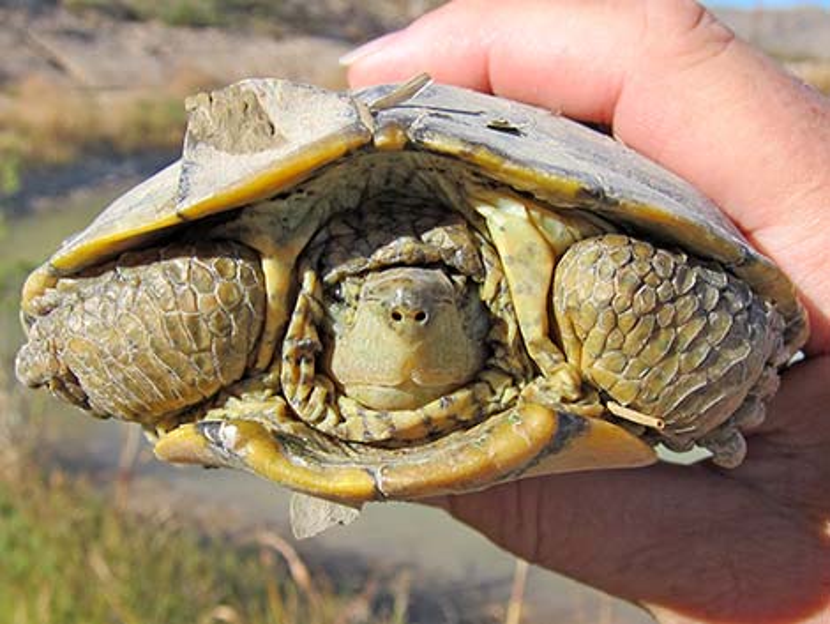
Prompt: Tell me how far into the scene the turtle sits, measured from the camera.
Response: 196 mm

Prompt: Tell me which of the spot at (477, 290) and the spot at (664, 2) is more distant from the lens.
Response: the spot at (664, 2)

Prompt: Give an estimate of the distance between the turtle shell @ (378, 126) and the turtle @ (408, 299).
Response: 24 mm

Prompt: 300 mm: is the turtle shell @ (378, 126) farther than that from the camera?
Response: no

